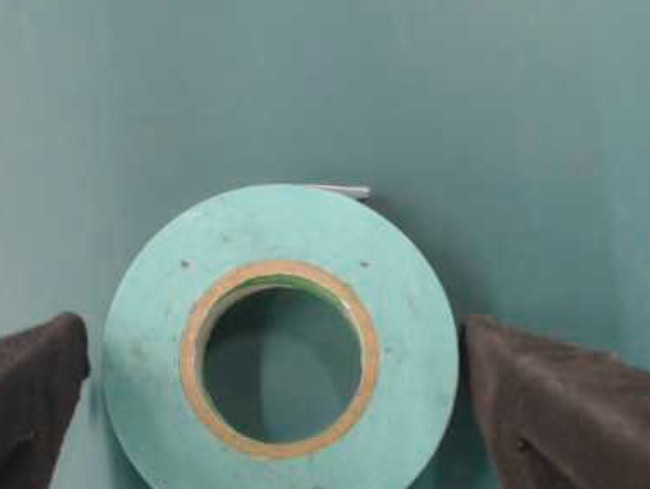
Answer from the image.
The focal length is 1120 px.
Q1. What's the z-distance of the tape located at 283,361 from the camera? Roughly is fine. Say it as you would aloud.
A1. Eighteen centimetres

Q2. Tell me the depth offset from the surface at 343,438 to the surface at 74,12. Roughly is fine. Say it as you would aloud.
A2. Three centimetres

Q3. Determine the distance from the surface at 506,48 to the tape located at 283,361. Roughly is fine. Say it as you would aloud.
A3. Six centimetres

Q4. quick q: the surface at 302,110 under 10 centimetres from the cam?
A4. Nope

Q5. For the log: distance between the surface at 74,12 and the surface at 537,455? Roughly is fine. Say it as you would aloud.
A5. Eleven centimetres

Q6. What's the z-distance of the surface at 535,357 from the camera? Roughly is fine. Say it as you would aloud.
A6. Thirteen centimetres

